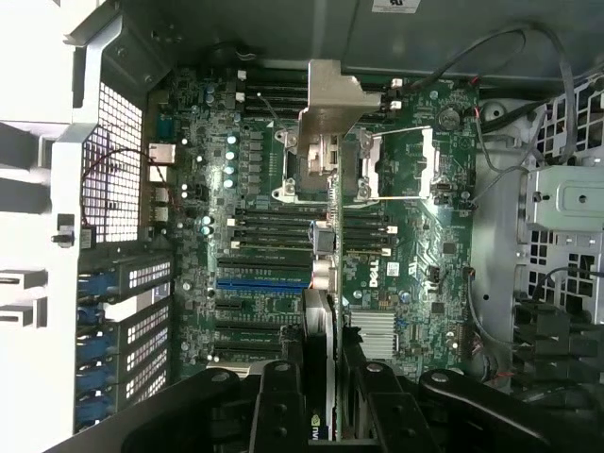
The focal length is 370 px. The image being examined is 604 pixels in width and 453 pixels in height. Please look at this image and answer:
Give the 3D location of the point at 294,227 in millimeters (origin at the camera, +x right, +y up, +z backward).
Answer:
(-6, 3, -356)

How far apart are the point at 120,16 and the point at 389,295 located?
0.305 m

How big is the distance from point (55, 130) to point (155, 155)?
5.20 inches

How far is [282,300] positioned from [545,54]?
1.011 feet

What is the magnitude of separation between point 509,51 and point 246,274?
0.971 ft

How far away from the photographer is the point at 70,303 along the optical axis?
210 millimetres

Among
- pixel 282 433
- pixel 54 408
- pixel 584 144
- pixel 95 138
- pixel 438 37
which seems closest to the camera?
pixel 282 433

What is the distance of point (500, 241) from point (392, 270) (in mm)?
116

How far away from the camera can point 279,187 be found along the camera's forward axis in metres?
0.357

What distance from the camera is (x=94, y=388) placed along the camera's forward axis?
243 mm

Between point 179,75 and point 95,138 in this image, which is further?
point 179,75

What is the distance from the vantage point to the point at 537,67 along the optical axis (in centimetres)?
32.4

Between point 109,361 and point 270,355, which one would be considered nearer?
point 109,361

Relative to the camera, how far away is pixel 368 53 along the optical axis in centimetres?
32.0

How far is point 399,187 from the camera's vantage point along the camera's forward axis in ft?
1.168

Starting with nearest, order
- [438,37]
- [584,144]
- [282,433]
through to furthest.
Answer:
[282,433]
[438,37]
[584,144]

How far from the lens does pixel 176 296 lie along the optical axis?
1.184ft

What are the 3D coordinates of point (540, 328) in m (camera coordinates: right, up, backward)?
(0.188, -0.077, -0.289)

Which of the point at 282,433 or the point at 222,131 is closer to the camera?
the point at 282,433

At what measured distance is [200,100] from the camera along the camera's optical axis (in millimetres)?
357

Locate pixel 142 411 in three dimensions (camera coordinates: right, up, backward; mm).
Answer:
(-36, -41, -84)

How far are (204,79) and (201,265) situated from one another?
0.179m

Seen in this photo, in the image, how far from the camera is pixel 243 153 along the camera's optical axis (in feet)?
1.168
